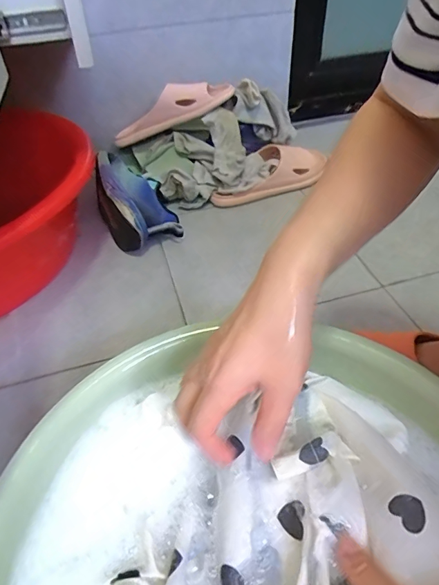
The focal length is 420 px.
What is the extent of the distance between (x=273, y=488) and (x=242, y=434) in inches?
1.87

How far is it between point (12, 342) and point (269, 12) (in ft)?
2.655

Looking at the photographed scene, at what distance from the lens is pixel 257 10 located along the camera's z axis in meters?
0.842

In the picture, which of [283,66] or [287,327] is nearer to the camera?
[287,327]

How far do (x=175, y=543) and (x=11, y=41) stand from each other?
56.2 cm

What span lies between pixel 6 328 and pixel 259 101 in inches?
24.05

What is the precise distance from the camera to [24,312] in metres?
0.621

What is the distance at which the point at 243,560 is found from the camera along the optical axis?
0.995ft

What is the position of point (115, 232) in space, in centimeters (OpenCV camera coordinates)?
(-18.2, -10.6, 72.1)

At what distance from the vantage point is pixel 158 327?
59.2 cm

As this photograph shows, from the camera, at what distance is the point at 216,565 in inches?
12.04

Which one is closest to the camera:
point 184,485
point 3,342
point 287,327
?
point 287,327

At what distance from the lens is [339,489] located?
0.309m

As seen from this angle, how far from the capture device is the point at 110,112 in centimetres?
90.9

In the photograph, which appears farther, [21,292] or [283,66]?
[283,66]

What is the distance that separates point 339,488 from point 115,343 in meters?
0.357

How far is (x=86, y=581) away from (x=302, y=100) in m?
1.080

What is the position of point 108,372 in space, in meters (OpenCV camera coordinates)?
(-0.101, 0.073, 0.377)

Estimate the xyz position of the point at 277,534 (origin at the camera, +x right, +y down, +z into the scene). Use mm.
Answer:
(42, 175, 307)

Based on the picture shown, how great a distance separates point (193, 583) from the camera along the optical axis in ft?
0.986

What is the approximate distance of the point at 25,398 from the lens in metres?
0.519

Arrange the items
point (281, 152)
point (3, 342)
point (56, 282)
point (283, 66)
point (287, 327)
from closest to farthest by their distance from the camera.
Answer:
1. point (287, 327)
2. point (3, 342)
3. point (56, 282)
4. point (281, 152)
5. point (283, 66)

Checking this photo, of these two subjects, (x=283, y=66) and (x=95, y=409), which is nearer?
(x=95, y=409)
